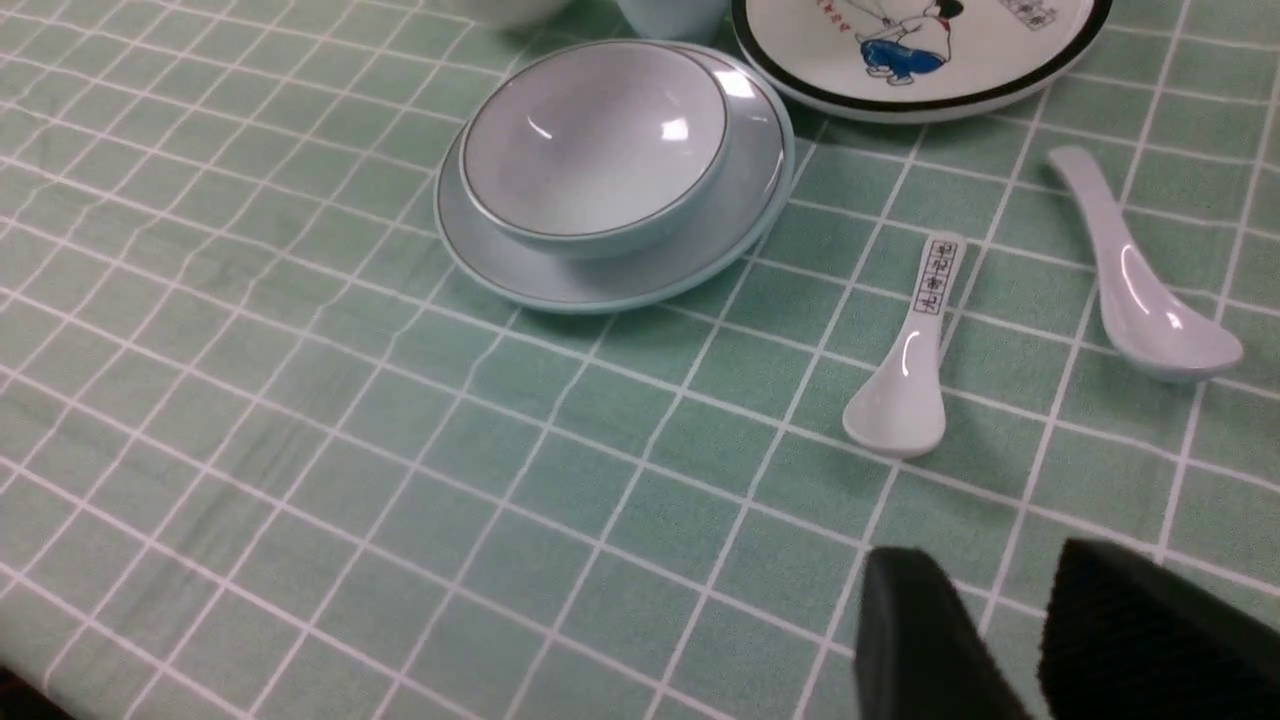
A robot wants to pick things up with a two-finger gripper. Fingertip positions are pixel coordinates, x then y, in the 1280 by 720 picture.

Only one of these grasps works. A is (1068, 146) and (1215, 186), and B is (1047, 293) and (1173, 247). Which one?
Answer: B

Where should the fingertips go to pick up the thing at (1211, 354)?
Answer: [[1061, 284], [1159, 256]]

